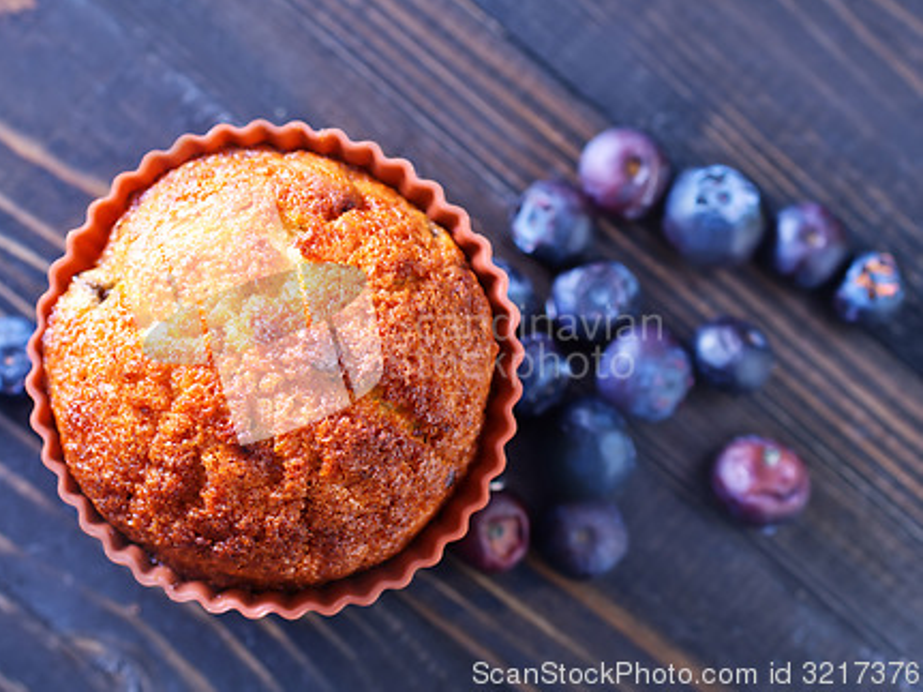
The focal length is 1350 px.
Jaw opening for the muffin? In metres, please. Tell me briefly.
The muffin: about 0.06 m.

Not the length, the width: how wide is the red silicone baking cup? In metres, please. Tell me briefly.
Somewhere near 0.07 m.

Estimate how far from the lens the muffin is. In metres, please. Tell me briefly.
Looks like 0.17 m.

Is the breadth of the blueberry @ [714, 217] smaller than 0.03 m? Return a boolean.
true

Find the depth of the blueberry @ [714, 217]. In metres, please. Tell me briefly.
0.21 m from the camera.

